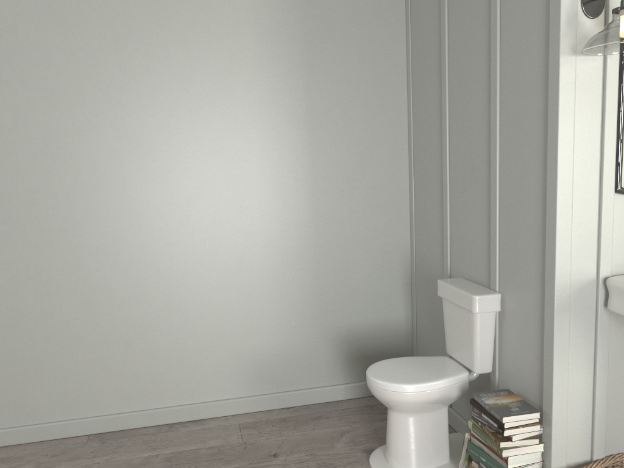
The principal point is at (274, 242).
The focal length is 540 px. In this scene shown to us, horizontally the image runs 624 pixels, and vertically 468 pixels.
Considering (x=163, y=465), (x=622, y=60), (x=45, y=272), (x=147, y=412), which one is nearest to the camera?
(x=622, y=60)

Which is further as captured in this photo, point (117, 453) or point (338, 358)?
point (338, 358)

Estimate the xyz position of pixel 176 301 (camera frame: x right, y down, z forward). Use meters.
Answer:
(-0.51, 0.31, 2.81)

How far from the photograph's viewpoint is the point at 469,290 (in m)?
2.23

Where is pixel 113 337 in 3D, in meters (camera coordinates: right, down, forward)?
(-0.83, 0.49, 2.78)

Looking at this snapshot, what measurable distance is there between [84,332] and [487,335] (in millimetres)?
1919

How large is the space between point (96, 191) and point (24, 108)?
501 millimetres

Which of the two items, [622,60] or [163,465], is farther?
[163,465]

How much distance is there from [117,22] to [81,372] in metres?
1.75

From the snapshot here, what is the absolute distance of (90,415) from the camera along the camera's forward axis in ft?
9.23

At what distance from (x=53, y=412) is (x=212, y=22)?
2.13 m

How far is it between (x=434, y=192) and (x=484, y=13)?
852mm

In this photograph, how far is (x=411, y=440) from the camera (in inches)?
89.9

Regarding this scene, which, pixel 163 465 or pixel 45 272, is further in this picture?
pixel 45 272

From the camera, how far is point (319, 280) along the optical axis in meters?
2.93

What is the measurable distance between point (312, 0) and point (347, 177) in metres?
0.91

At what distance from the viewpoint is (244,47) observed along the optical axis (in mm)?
2691

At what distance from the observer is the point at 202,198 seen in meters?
2.76

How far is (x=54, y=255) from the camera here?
8.76ft

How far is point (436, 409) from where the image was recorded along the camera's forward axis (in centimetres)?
230

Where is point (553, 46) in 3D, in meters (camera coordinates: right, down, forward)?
(0.91, -0.64, 1.75)

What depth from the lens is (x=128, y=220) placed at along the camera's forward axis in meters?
2.71

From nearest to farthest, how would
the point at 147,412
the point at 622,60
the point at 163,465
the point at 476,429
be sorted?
the point at 622,60 → the point at 476,429 → the point at 163,465 → the point at 147,412
